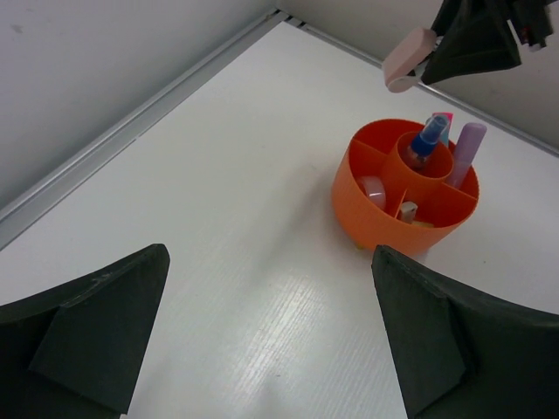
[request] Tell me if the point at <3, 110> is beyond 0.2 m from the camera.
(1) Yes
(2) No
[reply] (1) Yes
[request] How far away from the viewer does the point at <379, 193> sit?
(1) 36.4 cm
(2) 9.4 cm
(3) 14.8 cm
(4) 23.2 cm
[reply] (1) 36.4 cm
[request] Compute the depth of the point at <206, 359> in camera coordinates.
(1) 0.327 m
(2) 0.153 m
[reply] (1) 0.327 m
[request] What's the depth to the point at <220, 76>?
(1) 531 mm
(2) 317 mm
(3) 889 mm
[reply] (1) 531 mm
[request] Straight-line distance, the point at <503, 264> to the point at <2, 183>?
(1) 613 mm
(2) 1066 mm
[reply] (1) 613 mm
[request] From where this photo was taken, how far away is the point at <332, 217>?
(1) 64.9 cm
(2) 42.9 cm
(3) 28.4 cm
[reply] (2) 42.9 cm
